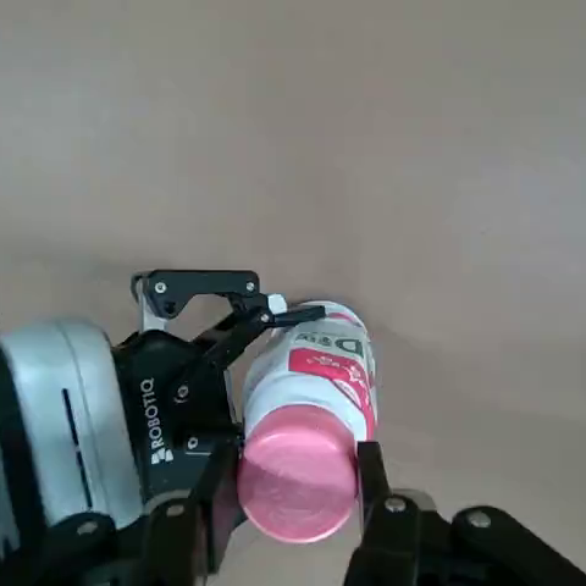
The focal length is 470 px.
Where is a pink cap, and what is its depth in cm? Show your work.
Location: (298, 466)
Edge pixels: (297, 405), (297, 542)
Apparent size = 542 - 405 = 137 px
Real size ≈ 4.1 cm
Distance from the camera = focal length * real size / apparent size = 470 * 4.1 / 137 = 14.1 cm
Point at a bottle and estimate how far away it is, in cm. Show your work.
Location: (309, 391)
Edge pixels: (244, 418), (374, 426)
Apparent size = sqrt((374 - 244)^2 + (426 - 418)^2) = 130 px
Real size ≈ 5.1 cm
Distance from the camera = focal length * real size / apparent size = 470 * 5.1 / 130 = 18.4 cm
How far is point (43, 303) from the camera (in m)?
0.35
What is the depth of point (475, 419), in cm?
34.8
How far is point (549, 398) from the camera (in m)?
0.34
